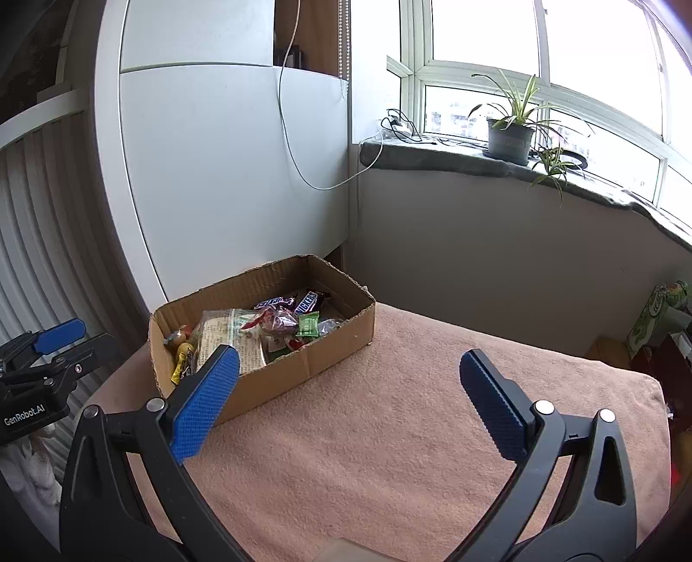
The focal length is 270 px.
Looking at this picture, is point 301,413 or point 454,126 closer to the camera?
point 301,413

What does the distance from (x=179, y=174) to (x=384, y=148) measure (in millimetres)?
558

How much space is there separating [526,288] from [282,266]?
691 mm

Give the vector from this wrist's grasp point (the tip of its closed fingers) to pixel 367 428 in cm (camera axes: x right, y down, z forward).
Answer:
(1.9, 12.1, 10.8)

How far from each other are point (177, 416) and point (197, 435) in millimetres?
12

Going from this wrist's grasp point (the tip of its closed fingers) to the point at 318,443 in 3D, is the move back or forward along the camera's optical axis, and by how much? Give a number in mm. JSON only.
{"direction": "forward", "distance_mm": 93}

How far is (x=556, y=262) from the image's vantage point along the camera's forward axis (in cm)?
58.9

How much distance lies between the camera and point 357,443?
0.222 m

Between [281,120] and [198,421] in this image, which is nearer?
[198,421]

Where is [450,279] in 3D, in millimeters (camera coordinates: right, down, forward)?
(317, 18, 783)

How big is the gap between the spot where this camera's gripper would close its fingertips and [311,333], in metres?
0.172

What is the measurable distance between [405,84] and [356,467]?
1530 mm

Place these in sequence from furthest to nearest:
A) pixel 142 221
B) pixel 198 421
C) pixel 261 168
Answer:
pixel 261 168 > pixel 142 221 > pixel 198 421

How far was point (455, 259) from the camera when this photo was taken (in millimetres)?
747

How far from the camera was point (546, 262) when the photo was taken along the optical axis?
0.607 m

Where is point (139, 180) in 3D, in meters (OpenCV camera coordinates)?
(-0.284, -0.127, 0.265)

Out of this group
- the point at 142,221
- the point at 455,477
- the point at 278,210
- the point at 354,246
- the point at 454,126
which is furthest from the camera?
the point at 454,126

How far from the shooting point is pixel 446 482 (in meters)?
0.177

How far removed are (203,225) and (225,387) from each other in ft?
1.251

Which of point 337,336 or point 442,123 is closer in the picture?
point 337,336

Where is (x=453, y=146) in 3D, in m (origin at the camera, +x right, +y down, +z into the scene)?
(0.350, -0.421, 0.767)

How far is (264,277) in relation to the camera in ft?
1.277

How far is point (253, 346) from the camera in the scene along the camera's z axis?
27.8 cm

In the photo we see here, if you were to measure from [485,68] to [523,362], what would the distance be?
4.623ft

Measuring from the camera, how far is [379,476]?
190 millimetres

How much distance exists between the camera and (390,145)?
0.686m

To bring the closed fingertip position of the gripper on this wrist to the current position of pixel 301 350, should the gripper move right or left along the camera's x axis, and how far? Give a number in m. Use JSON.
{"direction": "left", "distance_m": 0.046}
